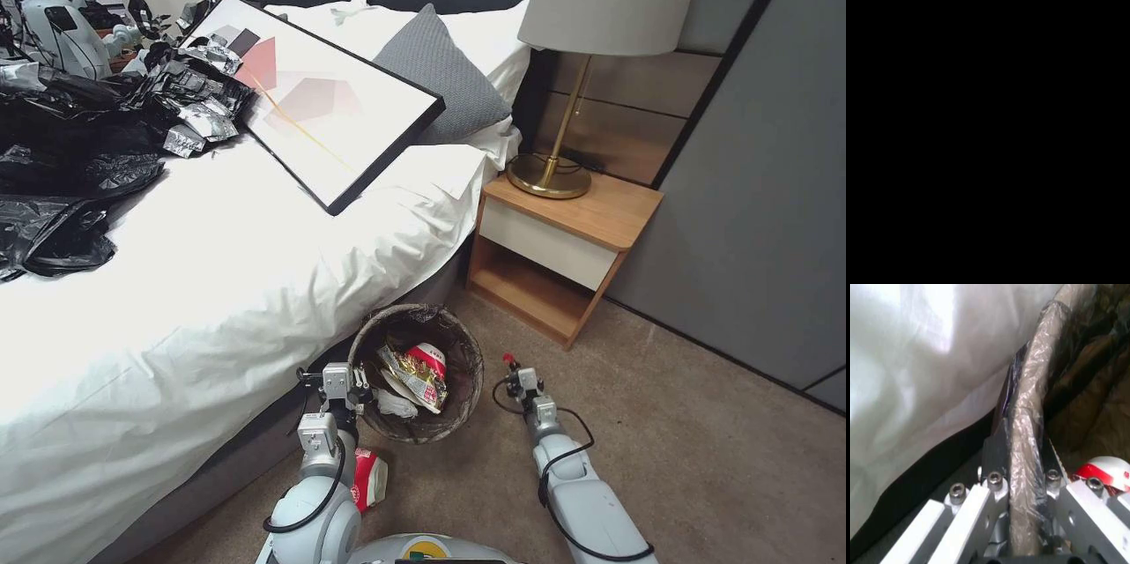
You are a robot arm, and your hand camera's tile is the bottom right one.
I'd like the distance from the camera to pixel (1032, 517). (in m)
About 0.090 m.
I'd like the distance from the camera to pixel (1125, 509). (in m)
About 0.076 m.
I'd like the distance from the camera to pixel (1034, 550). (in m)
About 0.087 m.
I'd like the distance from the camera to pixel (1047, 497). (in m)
About 0.095 m.
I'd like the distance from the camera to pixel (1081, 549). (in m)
About 0.080 m.
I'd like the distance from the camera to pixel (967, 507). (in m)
About 0.083 m.
